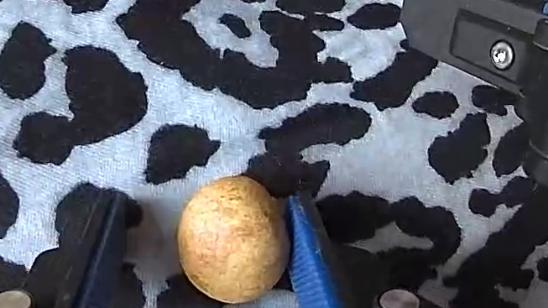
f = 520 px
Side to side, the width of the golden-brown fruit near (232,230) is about 2.4 centimeters.
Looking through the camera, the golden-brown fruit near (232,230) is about 10.6 centimeters away.
